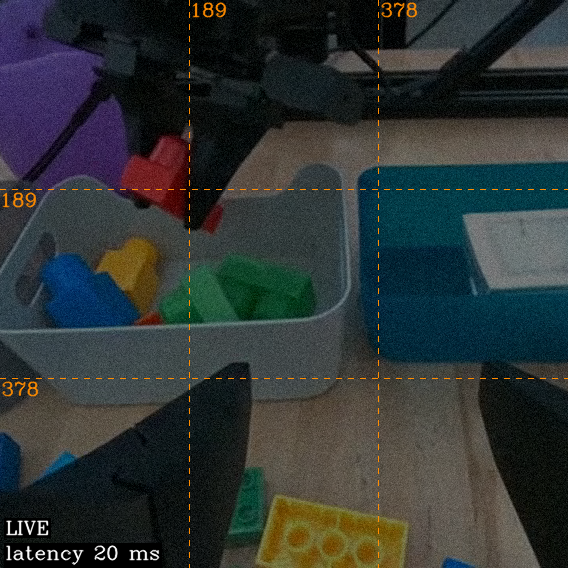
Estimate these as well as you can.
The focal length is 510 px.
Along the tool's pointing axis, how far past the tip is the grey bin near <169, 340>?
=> The grey bin near <169, 340> is 0.13 meters ahead.
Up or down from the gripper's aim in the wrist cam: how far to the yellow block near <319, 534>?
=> The yellow block near <319, 534> is 0.13 meters down.
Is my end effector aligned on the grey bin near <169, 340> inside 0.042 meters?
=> No.
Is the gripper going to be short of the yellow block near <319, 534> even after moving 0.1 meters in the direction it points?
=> No.
